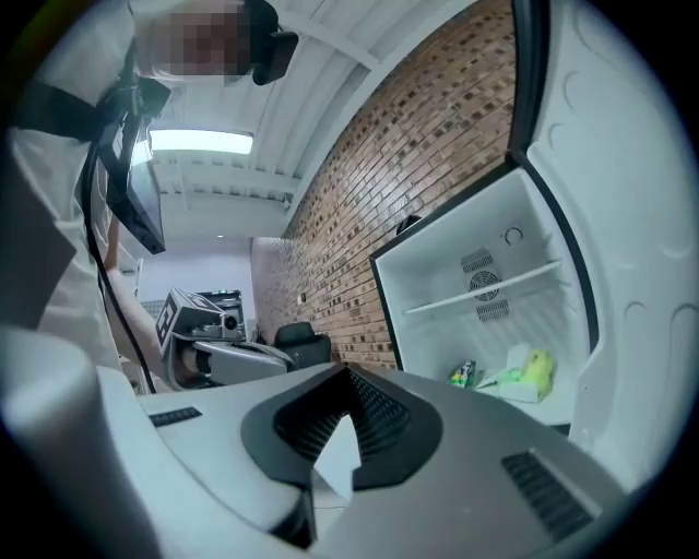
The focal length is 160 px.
Question: What distance separates the surface at (259, 195) from the camera? No need to be exact.
Answer: 200 centimeters

Question: Quick one: depth of the surface at (455, 305)? No need to be exact.
Answer: 43 centimeters

Question: Measure the straight-line distance from the surface at (455, 305) to the surface at (375, 156). No need to be exact.
Answer: 90 centimeters

Question: How far from the surface at (424, 230) is the surface at (269, 369)? No need to be exact.
Answer: 35 centimeters

Question: Which of these is closer to the viewer: the surface at (424, 230) or the surface at (340, 228)?
Answer: The surface at (424, 230)

Question: Give me the depth of the surface at (410, 396). No need to be exact.
Answer: 6 centimeters

Question: The surface at (375, 156) — depth? No need to be exact.
Answer: 83 centimeters

Question: Find the distance between the surface at (269, 369) and the camera. No need to be exact.
Answer: 11 centimeters

